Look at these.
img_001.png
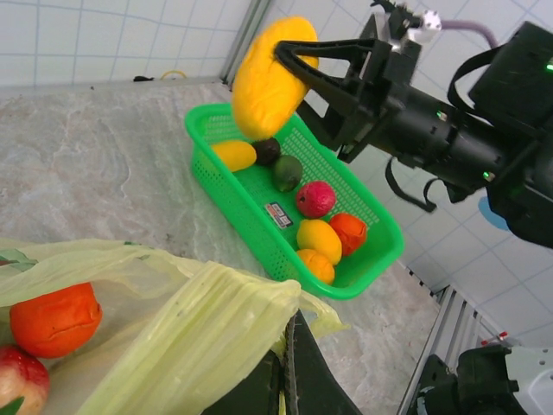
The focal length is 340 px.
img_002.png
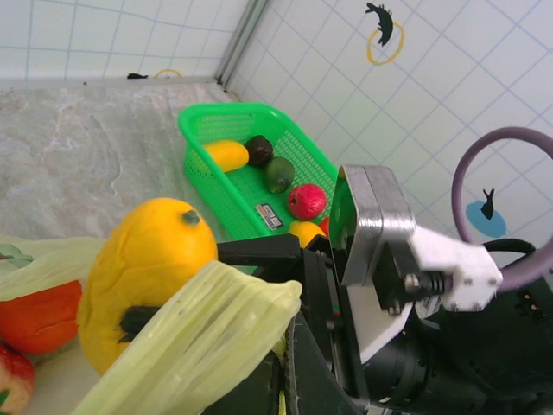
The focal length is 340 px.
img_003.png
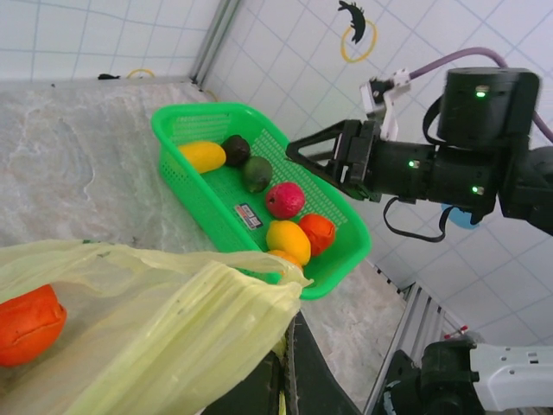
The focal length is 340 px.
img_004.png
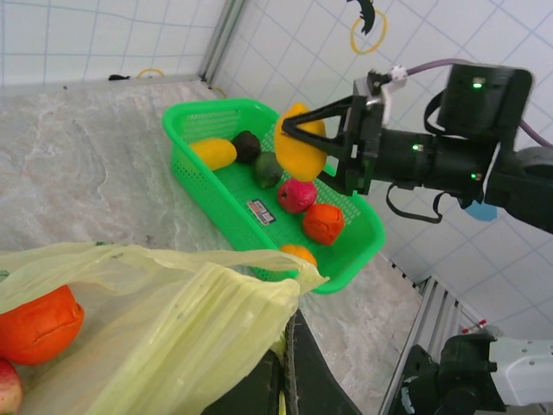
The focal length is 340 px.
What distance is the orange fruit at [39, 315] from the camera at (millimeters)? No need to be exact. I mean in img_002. 288 mm
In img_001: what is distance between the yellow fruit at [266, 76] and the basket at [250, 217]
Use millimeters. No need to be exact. 251 mm
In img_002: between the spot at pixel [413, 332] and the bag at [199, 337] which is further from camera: the spot at pixel [413, 332]
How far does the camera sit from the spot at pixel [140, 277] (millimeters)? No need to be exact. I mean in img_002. 135 mm
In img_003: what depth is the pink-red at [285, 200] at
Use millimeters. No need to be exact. 605 mm
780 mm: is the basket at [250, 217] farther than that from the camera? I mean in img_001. no
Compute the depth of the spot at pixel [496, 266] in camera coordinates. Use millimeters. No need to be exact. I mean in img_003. 669 mm
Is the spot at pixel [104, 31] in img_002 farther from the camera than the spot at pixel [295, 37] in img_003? no
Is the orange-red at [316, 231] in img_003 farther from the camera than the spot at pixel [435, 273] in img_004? no
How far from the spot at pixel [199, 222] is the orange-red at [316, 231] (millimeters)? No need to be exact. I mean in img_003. 197 mm
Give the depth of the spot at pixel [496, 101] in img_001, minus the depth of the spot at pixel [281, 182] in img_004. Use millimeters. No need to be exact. -431 mm
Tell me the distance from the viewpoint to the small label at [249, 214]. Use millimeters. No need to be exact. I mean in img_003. 608 mm
